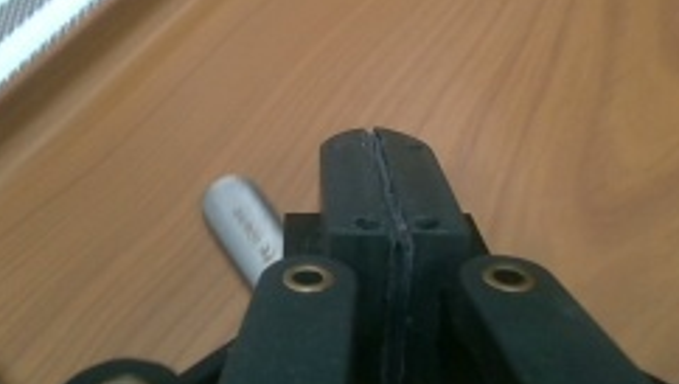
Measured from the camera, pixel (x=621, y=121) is 14 cm away.
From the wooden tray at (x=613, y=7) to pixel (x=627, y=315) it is 8 cm.
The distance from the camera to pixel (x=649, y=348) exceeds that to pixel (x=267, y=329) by 5 cm.
